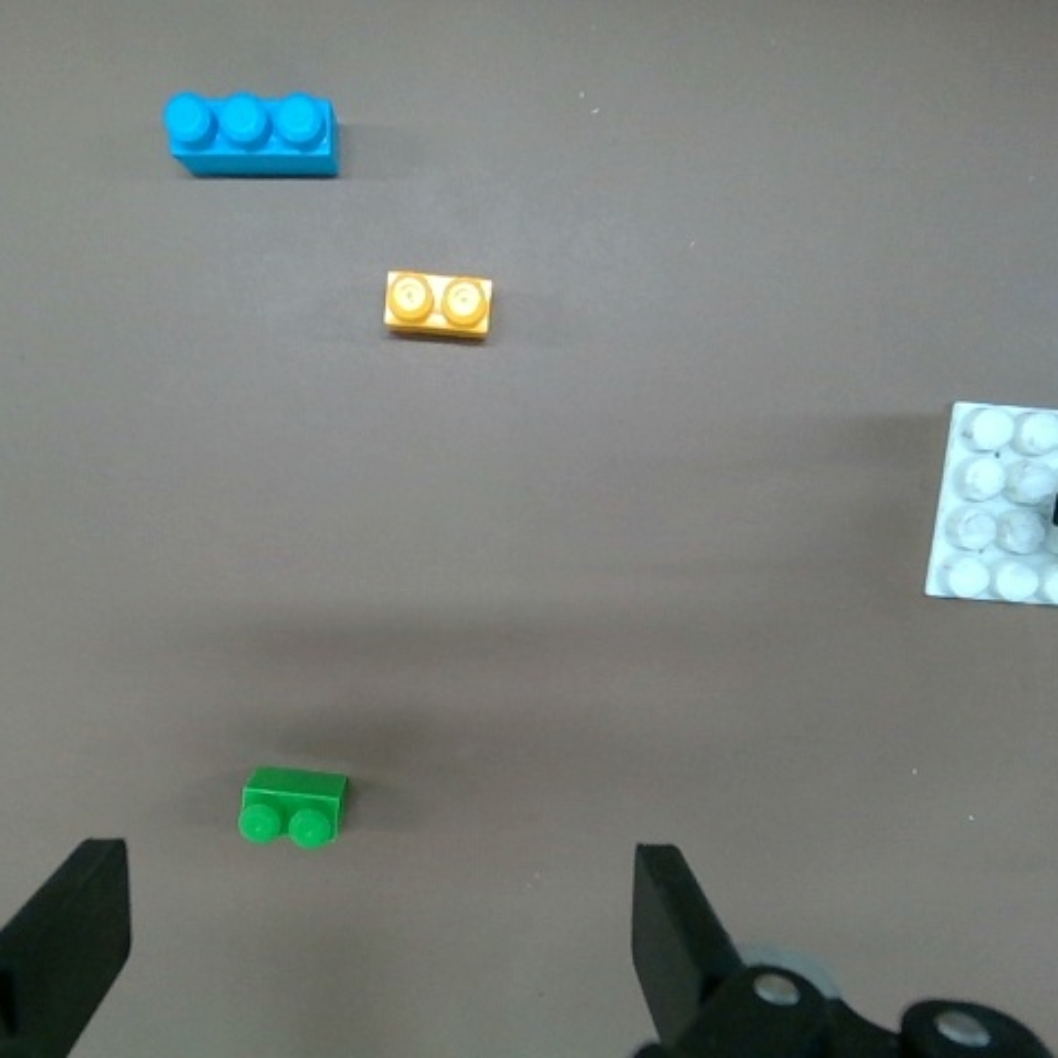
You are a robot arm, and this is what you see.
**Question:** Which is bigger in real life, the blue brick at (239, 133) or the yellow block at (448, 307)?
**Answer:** blue brick

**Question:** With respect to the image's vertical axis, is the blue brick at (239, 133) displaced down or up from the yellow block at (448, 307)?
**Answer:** up

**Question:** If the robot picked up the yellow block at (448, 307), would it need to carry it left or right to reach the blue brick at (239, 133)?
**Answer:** left

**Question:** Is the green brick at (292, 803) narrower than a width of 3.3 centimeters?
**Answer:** No.

